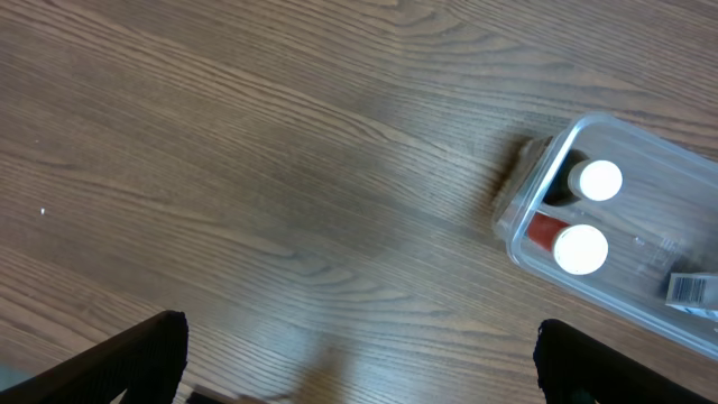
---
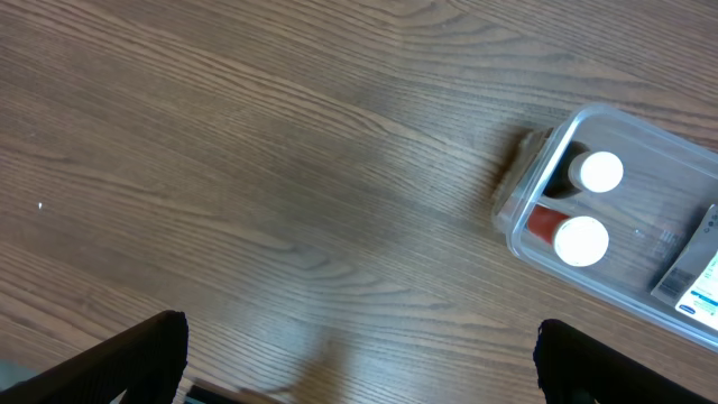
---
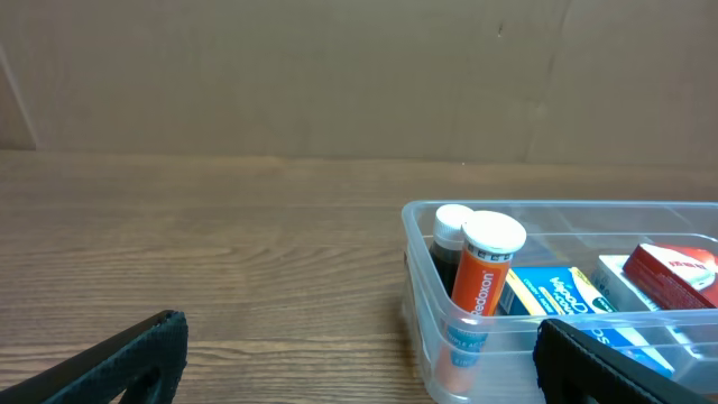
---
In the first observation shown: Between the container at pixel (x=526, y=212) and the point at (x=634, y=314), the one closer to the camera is the container at pixel (x=526, y=212).
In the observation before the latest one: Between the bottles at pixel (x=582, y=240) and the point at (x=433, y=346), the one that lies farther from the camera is the point at (x=433, y=346).
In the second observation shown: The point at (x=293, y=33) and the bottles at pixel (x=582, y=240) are 32.0 cm apart.
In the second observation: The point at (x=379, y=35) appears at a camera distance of 36.4 cm.
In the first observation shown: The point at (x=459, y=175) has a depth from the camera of 38.0 cm.
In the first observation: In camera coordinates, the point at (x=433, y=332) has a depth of 40.2 cm.
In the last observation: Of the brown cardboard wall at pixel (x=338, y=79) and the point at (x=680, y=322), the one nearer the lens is the point at (x=680, y=322).
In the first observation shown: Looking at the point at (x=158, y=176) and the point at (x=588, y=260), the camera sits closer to the point at (x=588, y=260).
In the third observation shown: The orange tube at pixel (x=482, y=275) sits 20.2 cm from the camera.
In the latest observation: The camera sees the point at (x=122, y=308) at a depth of 31.0 cm.
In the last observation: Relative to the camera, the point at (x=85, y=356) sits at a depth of 6.7 cm.
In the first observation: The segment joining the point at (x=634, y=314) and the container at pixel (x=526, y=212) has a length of 22.3 cm.
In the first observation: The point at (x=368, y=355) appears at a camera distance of 40.9 cm.
